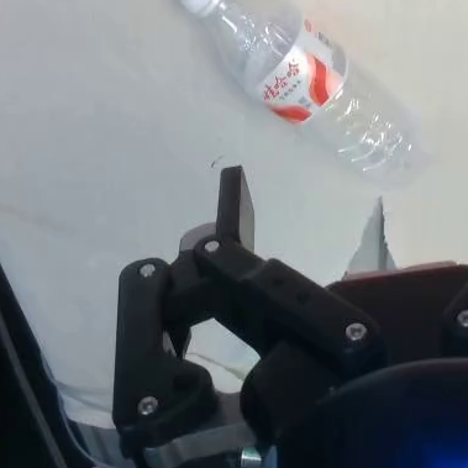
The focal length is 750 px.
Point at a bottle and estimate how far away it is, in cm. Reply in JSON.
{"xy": [285, 63], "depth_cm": 52.1}
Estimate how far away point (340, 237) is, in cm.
72.7
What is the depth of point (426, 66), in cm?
59.3
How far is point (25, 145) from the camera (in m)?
0.648
